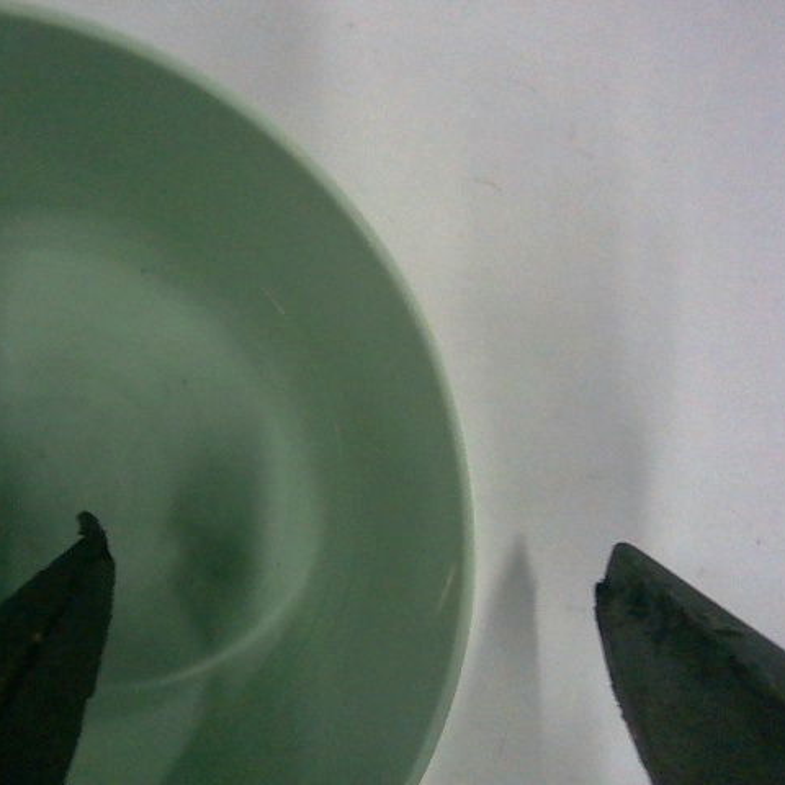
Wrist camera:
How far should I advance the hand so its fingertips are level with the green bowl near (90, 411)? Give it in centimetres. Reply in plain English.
Along the tool axis, the green bowl near (90, 411) sits beyond the tool tip by 2.0 centimetres.
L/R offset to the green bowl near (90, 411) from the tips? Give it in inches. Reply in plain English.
The off-center distance of the green bowl near (90, 411) from the gripper centerline is 1.8 inches left.
